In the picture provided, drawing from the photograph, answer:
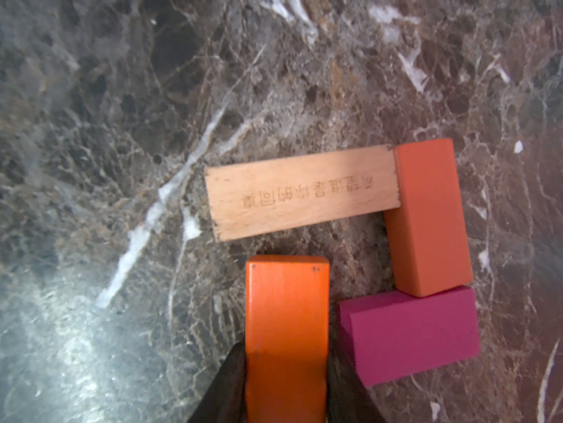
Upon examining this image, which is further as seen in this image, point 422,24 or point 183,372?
point 422,24

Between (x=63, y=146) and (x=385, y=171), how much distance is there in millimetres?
121

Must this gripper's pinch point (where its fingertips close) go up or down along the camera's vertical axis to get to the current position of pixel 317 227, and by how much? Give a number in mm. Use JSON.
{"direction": "up", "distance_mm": 46}

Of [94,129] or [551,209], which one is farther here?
[551,209]

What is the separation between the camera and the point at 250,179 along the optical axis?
0.085m

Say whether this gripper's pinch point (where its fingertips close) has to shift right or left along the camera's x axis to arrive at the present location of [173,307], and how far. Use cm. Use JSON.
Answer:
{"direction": "left", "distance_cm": 4.4}

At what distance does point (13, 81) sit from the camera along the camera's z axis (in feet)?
0.277

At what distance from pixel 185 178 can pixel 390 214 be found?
0.289 ft

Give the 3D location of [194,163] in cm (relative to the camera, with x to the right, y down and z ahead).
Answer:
(-3.5, -1.8, 9.5)

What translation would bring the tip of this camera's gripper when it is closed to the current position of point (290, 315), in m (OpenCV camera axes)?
(0.002, -0.018, -0.010)

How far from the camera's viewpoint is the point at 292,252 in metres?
0.102

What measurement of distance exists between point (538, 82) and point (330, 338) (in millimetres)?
173

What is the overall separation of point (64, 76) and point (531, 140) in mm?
222

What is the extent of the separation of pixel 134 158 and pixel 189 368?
0.079 metres

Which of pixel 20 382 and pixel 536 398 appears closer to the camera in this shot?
pixel 20 382

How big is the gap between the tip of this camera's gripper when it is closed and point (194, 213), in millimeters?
63

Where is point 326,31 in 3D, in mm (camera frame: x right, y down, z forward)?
(20, -75, 108)

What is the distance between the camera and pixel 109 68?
3.56 inches

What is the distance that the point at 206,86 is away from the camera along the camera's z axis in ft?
0.319

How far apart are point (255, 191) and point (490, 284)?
0.434 feet

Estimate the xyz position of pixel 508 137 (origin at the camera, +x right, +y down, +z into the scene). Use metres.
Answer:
(0.123, -0.037, 0.128)

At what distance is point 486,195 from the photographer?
0.123m

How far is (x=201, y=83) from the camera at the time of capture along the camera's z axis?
0.318ft

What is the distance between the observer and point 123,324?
0.290 ft

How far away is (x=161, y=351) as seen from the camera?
3.57 inches
